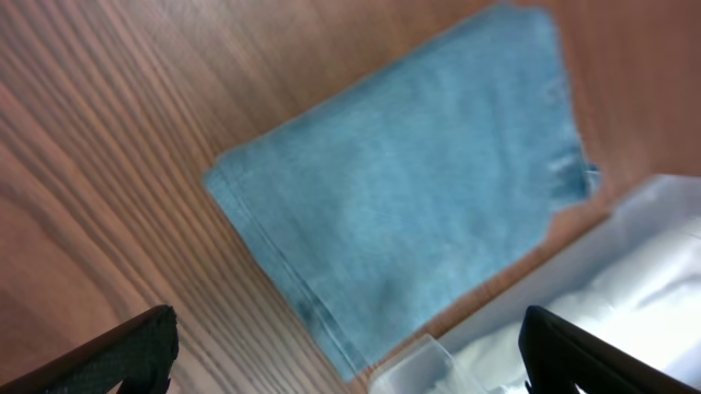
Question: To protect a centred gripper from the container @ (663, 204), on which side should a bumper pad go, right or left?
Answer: Right

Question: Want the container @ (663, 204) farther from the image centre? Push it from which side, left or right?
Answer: Left

